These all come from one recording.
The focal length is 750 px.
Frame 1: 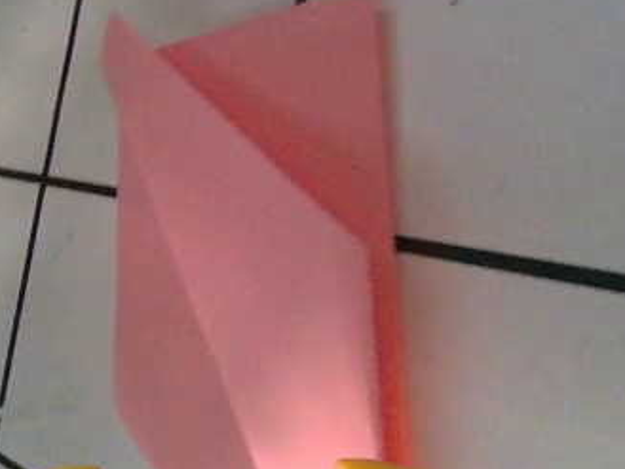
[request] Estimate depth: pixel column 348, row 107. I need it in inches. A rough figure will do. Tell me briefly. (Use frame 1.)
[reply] Depth: 7 inches.
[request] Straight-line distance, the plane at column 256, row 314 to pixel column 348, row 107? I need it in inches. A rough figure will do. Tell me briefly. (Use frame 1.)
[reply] Best guess: 2 inches.
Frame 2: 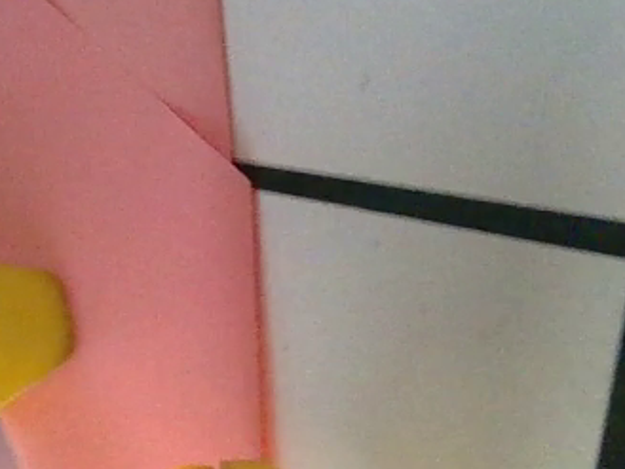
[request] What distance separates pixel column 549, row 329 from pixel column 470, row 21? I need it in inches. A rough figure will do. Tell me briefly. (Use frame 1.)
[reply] ~3 inches
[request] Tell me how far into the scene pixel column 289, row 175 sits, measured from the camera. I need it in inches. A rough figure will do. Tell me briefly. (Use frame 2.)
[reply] About 4 inches.
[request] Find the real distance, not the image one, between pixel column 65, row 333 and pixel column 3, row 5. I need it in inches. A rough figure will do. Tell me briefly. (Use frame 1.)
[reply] That's roughly 6 inches.
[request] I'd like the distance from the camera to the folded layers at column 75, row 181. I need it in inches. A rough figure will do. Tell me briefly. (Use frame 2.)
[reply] Around 5 inches.
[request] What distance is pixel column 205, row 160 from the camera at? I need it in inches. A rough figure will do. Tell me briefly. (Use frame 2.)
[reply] It's roughly 5 inches from the lens.
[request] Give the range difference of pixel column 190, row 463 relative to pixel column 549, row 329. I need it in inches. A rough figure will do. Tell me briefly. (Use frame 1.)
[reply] It's 2 inches deeper.
